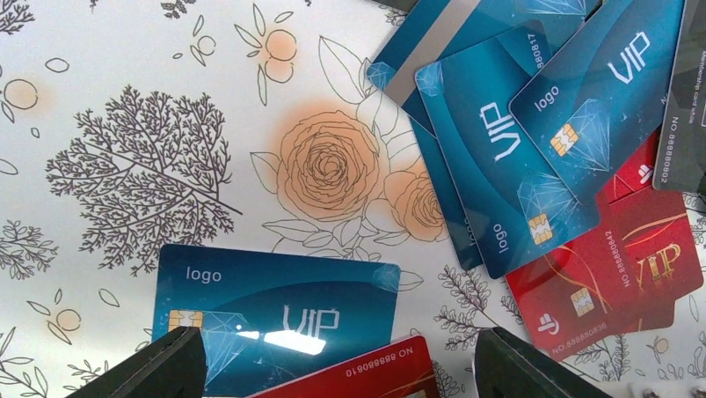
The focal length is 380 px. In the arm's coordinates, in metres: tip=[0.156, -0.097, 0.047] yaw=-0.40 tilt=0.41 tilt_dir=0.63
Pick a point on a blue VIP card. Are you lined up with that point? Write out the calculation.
Blue VIP card: at (293, 313)
Where the gripper would land: (315, 294)
Gap right in the picture ≈ -0.008 m
Gap up in the picture ≈ -0.007 m
Picture right, in the arm's axes = (cos(yaw), sin(yaw)) = (cos(-0.40), sin(-0.40)) = (0.921, -0.389)
Picture up, in the arm's axes = (-sin(yaw), cos(yaw)) = (0.389, 0.921)
Move = gap right × picture right + gap up × picture up = -0.008 × (0.921, -0.389) + (-0.007) × (0.389, 0.921) = (-0.010, -0.003) m
Goal = tip + move = (0.156, -0.097) + (-0.010, -0.003) = (0.146, -0.100) m
Length of the move = √((-0.010)² + (-0.003)²) = 0.010 m
Lined up (within 0.02 m)? 0.010 < 0.02, so yes
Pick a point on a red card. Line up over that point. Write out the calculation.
Red card: at (575, 288)
Where the gripper would land: (315, 294)
Gap right in the picture ≈ 0.109 m
Gap up in the picture ≈ -0.006 m
Picture right, in the arm's axes = (cos(yaw), sin(yaw)) = (cos(-0.40), sin(-0.40)) = (0.921, -0.389)
Picture up, in the arm's axes = (-sin(yaw), cos(yaw)) = (0.389, 0.921)
Move = gap right × picture right + gap up × picture up = 0.109 × (0.921, -0.389) + (-0.006) × (0.389, 0.921) = (0.098, -0.048) m
Goal = tip + move = (0.156, -0.097) + (0.098, -0.048) = (0.254, -0.145) m
Length of the move = √(0.098² + (-0.048)²) = 0.109 m
Lined up before the move (within 0.02 m)? 0.109 ≥ 0.02, so no
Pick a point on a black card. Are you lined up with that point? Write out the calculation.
Black card: at (681, 151)
Where the gripper would land: (315, 294)
Gap right in the picture ≈ 0.156 m
Gap up in the picture ≈ 0.051 m
Picture right, in the arm's axes = (cos(yaw), sin(yaw)) = (cos(-0.40), sin(-0.40)) = (0.921, -0.389)
Picture up, in the arm's axes = (-sin(yaw), cos(yaw)) = (0.389, 0.921)
Move = gap right × picture right + gap up × picture up = 0.156 × (0.921, -0.389) + 0.051 × (0.389, 0.921) = (0.164, -0.014) m
Goal = tip + move = (0.156, -0.097) + (0.164, -0.014) = (0.320, -0.111) m
Length of the move = √(0.164² + (-0.014)²) = 0.165 m
Lined up (within 0.02 m)? 0.165 ≥ 0.02, so no
